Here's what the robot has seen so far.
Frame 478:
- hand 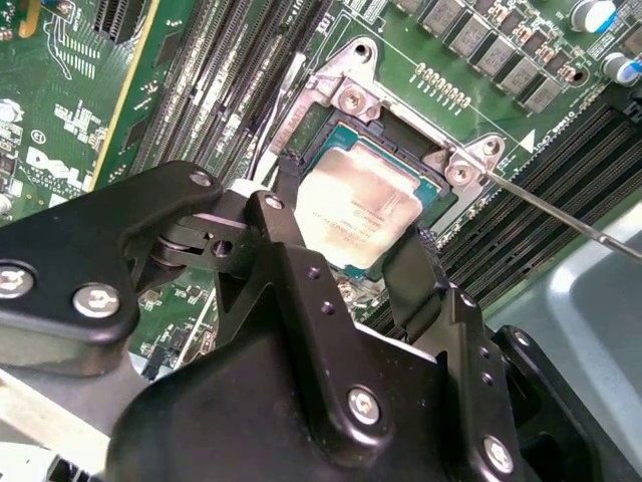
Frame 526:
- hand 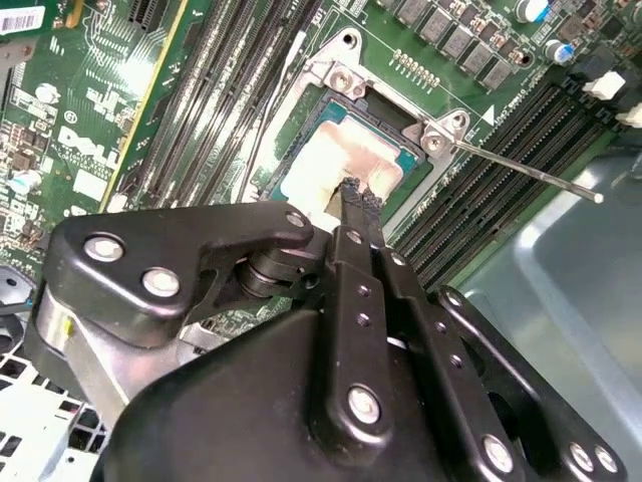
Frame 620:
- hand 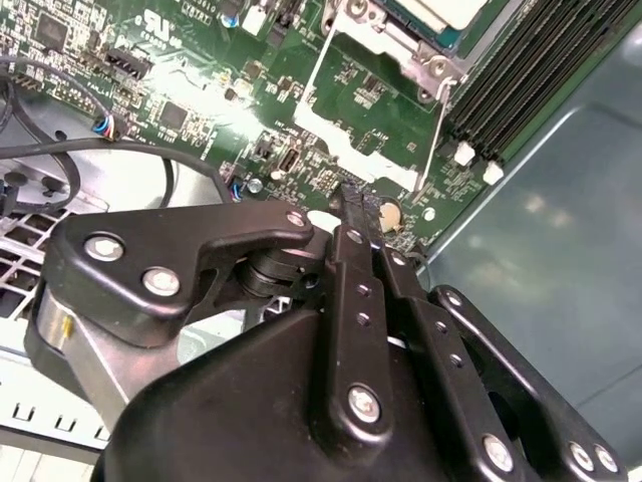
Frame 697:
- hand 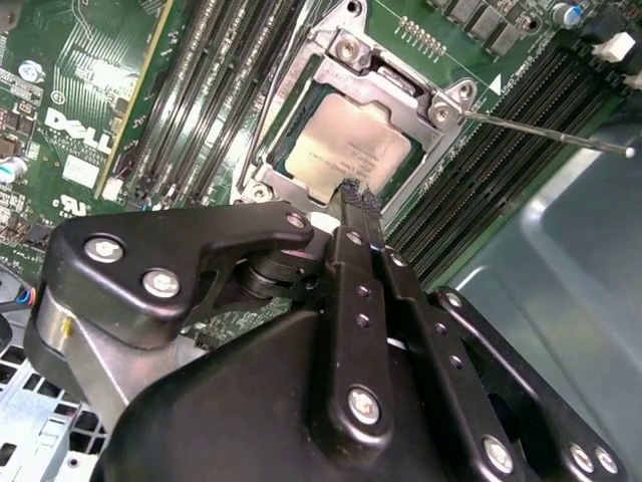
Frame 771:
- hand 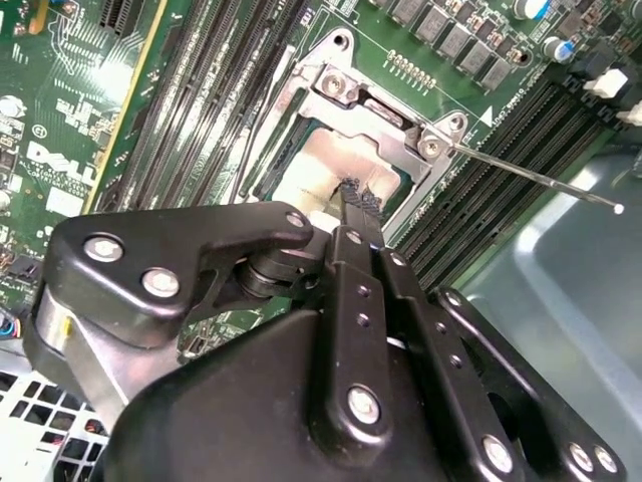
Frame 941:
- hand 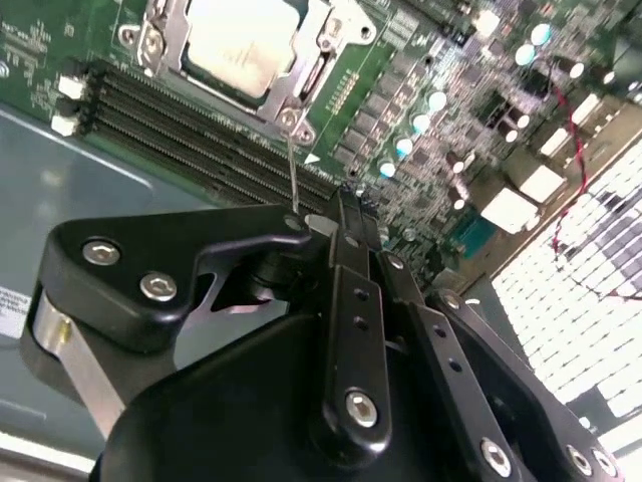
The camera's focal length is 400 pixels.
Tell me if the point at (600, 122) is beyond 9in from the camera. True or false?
false
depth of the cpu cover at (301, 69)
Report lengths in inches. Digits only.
7.2
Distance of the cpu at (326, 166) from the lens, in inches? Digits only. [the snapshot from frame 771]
6.2
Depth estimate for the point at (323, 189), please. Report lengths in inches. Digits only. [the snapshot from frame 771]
6.4
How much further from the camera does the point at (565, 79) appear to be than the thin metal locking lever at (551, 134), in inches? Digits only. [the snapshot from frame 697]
1.5
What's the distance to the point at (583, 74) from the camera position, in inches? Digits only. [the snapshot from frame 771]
5.3
